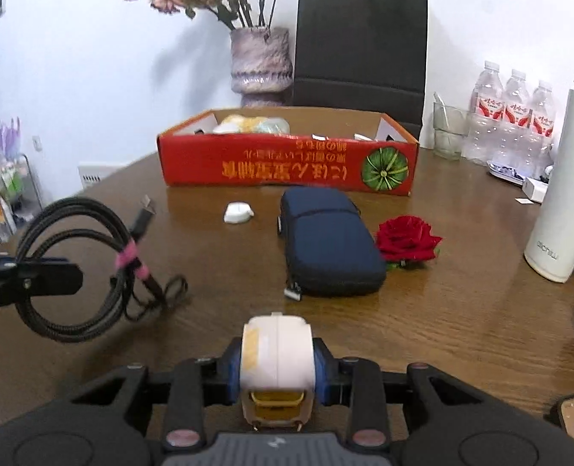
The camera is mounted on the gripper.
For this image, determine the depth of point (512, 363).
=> From the viewpoint of this photo, point (512, 363) is 16.2 centimetres away.
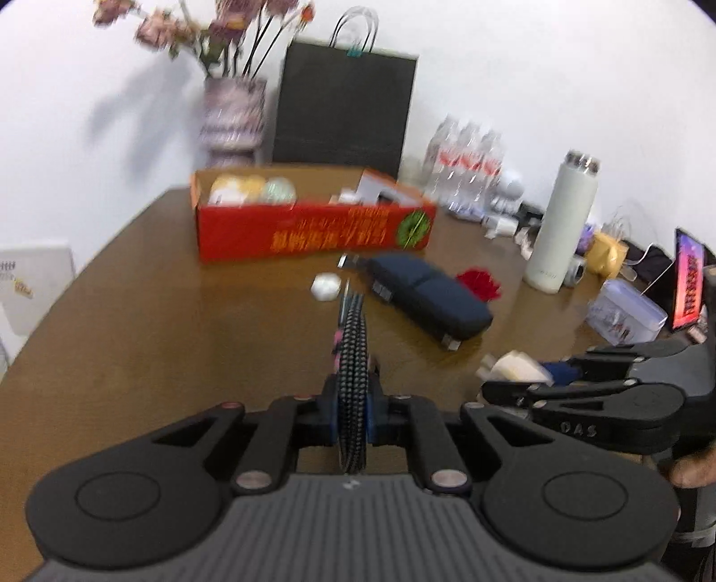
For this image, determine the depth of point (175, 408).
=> From the viewpoint of this photo, point (175, 408) is 19.2 centimetres away.
